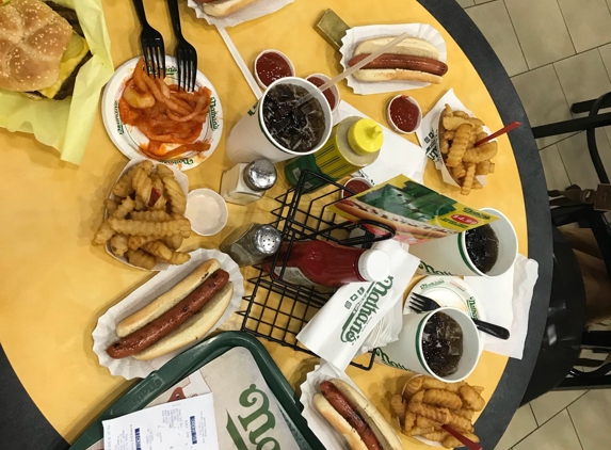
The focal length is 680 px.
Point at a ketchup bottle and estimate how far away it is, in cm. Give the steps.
Pixel: (330, 264)
Endpoints: (263, 263), (389, 266)
Span in the image = sqrt((389 - 263)^2 + (266 - 263)^2) = 126 px
True span: about 13.5 cm
Depth = focal length * true span / span in the image = 680 * 13.5 / 126 = 72.9 cm
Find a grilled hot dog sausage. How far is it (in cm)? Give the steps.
Pixel: (170, 318)
Endpoints: (112, 357), (228, 275)
Span in the image = sqrt((228 - 112)^2 + (357 - 275)^2) = 142 px
True span: about 15.5 cm
Depth = focal length * true span / span in the image = 680 * 15.5 / 142 = 74.2 cm
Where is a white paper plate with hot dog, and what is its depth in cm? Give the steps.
Pixel: (169, 314)
Endpoints: (99, 362), (238, 267)
Span in the image = sqrt((238 - 99)^2 + (362 - 267)^2) = 168 px
True span: about 18.6 cm
Depth = focal length * true span / span in the image = 680 * 18.6 / 168 = 75.3 cm
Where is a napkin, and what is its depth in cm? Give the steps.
Pixel: (359, 310)
Endpoints: (318, 354), (413, 256)
Span in the image = sqrt((413 - 318)^2 + (354 - 256)^2) = 136 px
True span: about 15.6 cm
Depth = focal length * true span / span in the image = 680 * 15.6 / 136 = 78.0 cm
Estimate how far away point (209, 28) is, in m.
0.86
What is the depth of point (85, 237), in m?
0.76
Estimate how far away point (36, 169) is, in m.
0.75
